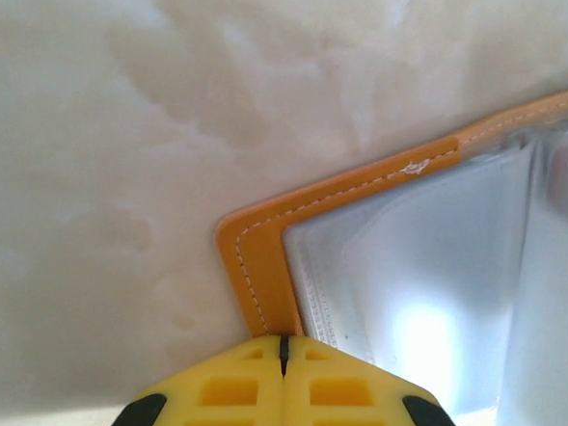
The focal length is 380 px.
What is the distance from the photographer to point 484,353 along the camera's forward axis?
0.122 meters

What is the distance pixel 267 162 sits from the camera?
7.6cm

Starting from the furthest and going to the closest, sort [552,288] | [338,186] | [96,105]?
[552,288] > [338,186] > [96,105]

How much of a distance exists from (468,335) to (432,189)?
0.178 ft

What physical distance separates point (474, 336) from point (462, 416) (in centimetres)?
3.7

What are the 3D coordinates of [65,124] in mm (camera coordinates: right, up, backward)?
(-35, 14, -60)

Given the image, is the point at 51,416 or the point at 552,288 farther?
the point at 552,288

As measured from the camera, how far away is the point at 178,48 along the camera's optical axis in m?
0.062

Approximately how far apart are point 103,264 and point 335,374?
0.048 meters

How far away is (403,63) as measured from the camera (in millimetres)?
79

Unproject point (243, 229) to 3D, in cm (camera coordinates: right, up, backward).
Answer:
(-0.8, -0.3, -7.8)

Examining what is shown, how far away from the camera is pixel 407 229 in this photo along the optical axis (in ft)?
0.302

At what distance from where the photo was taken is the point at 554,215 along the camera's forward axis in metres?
0.103

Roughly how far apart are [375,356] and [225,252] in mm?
54

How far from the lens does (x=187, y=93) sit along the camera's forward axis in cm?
6.6

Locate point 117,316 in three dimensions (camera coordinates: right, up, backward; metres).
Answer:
(-0.034, -0.021, -0.076)

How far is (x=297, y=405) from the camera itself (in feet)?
0.199

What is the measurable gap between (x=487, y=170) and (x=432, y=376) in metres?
0.066

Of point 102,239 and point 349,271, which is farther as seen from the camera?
point 349,271

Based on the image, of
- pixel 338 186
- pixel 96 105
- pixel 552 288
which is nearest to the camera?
pixel 96 105

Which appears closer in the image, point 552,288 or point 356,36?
point 356,36

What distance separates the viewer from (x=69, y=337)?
0.074 meters
